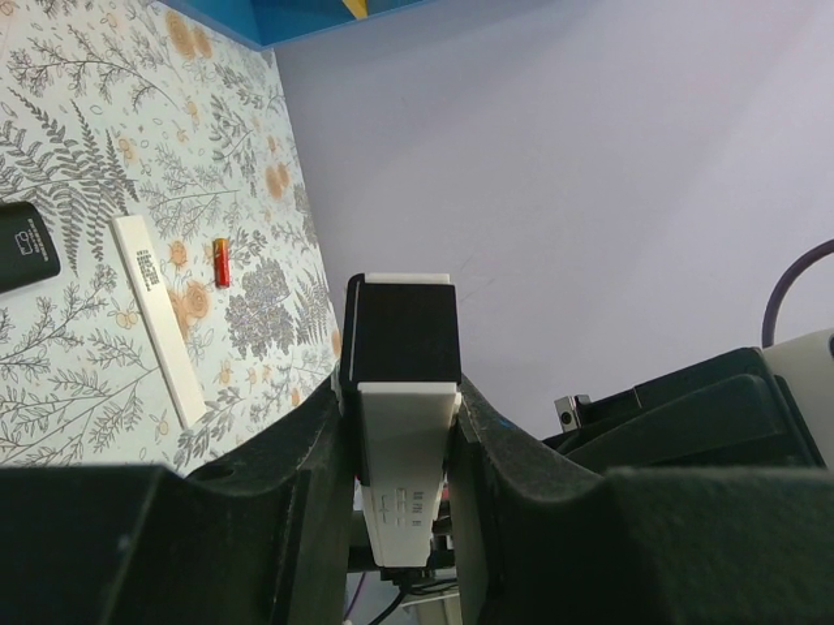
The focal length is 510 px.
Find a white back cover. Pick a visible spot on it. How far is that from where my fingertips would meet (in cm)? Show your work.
Where the fingertips would meet: at (402, 379), depth ≈ 14.9 cm
White back cover: at (157, 313), depth ≈ 34.6 cm
Ahead = object depth − fingertip depth = 34.6 − 14.9 = 19.7 cm
Right of the fingertips ≈ -16.9 cm
Down from the fingertips ≈ -2.1 cm
Straight-line distance = √(ahead² + right² + down²) = √(19.7² + (-16.9)² + (-2.1)²) = 26.0 cm
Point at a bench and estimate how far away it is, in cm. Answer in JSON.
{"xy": [78, 130], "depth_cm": 30.9}
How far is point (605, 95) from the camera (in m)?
0.669
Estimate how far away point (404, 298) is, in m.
0.105
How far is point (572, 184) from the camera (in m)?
0.699
